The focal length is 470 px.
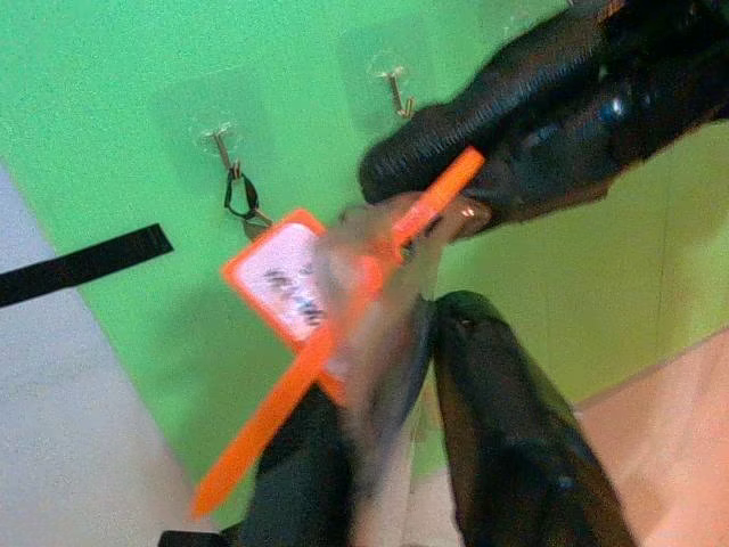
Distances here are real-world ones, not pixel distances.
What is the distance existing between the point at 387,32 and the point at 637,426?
48.9cm

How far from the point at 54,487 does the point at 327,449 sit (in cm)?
31.2

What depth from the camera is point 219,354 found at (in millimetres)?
289

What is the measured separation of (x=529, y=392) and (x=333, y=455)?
0.03m

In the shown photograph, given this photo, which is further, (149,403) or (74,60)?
(149,403)

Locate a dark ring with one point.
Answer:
(240, 196)

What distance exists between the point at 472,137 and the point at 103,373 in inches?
10.29

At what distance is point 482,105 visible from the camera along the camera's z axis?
90mm

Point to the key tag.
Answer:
(299, 274)

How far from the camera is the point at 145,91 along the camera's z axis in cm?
22.5

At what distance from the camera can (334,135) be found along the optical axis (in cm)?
26.4

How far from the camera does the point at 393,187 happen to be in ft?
0.31

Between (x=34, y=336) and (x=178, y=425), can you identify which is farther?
(x=178, y=425)

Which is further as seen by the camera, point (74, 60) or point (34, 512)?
point (34, 512)

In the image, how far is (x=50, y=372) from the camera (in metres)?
0.26

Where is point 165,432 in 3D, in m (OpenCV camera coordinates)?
(-0.128, 0.101, 0.298)

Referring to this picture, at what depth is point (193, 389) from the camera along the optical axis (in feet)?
0.96

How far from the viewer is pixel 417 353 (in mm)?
86

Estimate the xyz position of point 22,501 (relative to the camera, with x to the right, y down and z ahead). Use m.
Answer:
(-0.209, 0.138, 0.284)
